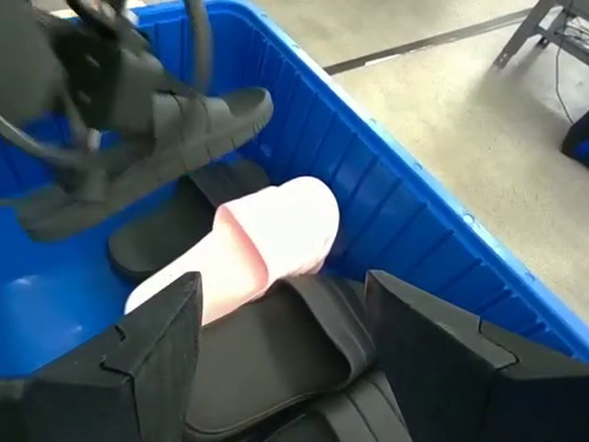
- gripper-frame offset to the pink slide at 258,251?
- left by 0.8 cm, down by 10.5 cm and forward by 24.9 cm
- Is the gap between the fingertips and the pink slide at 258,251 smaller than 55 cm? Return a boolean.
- true
